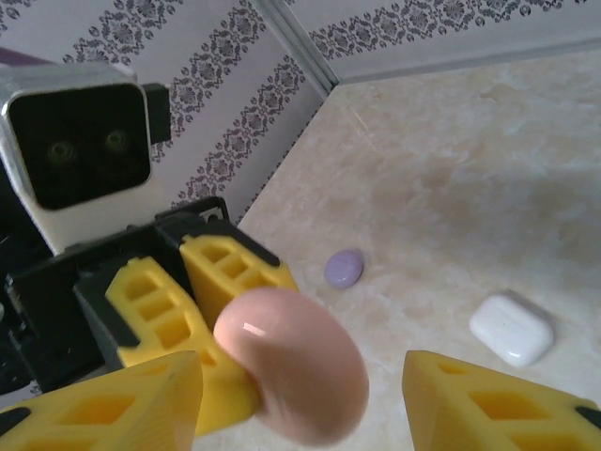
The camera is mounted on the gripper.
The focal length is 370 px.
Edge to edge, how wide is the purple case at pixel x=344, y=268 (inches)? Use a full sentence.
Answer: For the purple case at pixel x=344, y=268, the width is 1.9 inches.
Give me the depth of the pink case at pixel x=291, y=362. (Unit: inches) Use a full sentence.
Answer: In camera coordinates, the pink case at pixel x=291, y=362 has a depth of 3.6 inches.
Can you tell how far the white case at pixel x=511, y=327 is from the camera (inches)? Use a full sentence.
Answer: The white case at pixel x=511, y=327 appears at a camera distance of 11.7 inches.
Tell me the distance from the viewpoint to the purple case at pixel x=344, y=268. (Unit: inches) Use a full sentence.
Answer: Relative to the camera, the purple case at pixel x=344, y=268 sits at a depth of 17.7 inches.
